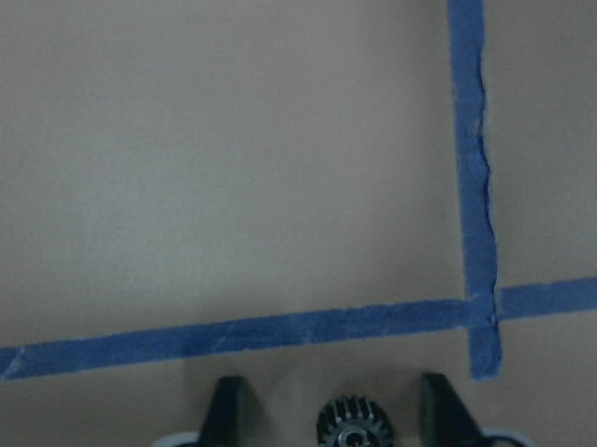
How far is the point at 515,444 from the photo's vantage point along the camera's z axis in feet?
0.367

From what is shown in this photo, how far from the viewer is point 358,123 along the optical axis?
0.144 meters

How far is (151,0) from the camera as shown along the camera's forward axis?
13.5 centimetres

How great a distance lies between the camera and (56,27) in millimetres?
137

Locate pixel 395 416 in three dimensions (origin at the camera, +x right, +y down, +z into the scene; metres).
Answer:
(0.031, 0.062, 0.160)

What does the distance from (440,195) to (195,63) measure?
0.262ft

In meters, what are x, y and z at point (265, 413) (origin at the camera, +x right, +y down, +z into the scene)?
(-0.011, 0.060, 0.160)

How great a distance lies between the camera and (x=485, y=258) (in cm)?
15.2

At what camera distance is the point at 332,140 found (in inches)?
5.70

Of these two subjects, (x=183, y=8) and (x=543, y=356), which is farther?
(x=543, y=356)

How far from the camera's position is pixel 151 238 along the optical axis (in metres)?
0.149

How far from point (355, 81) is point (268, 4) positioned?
0.031m

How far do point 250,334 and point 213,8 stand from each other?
0.095m

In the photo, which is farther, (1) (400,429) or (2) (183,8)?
(1) (400,429)

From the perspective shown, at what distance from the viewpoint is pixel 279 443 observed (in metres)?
0.163

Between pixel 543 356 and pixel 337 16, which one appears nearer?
pixel 337 16

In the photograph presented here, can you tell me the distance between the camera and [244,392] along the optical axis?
155 mm

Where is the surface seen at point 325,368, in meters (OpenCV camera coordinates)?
(0.008, 0.045, 0.157)

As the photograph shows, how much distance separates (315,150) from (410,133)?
0.028 metres

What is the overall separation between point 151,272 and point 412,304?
8.0 cm

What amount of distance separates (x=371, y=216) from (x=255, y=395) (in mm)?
67
